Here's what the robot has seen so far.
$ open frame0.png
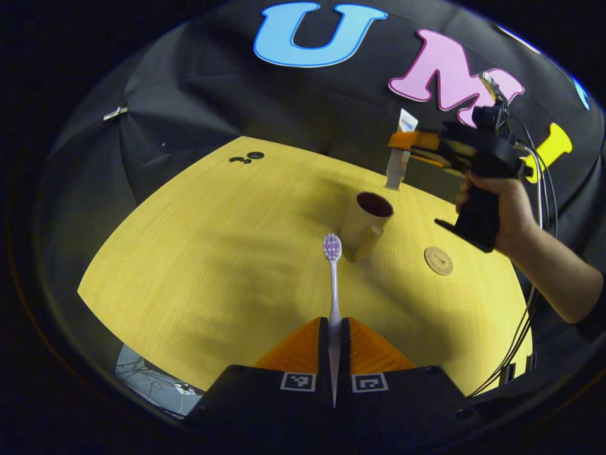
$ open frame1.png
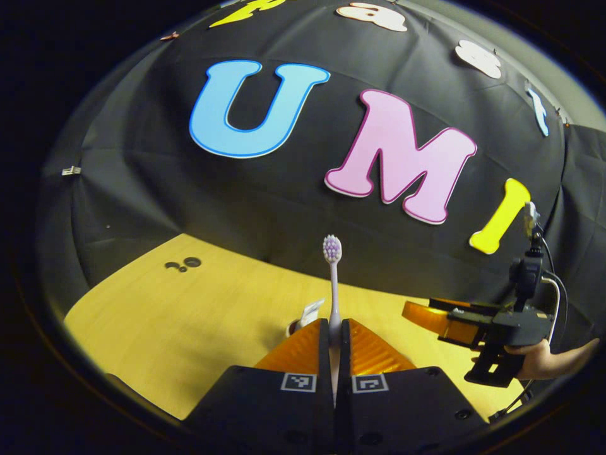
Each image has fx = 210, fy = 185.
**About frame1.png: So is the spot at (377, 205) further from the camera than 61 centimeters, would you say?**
no

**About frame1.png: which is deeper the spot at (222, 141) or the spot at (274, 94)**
Looks like the spot at (222, 141).

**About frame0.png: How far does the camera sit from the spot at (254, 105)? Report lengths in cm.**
I'd estimate 51.1 centimeters.

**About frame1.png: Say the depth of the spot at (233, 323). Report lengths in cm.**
Looks like 35.8 centimeters.

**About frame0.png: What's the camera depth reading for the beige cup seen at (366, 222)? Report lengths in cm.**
32.6 centimeters, roughly.

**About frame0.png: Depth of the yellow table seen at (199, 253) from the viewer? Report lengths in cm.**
Around 31.2 centimeters.

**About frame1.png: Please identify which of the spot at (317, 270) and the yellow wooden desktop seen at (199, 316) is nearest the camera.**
I'd say the yellow wooden desktop seen at (199, 316).

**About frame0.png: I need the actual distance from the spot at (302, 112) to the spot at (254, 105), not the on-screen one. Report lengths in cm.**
16.1 centimeters or so.

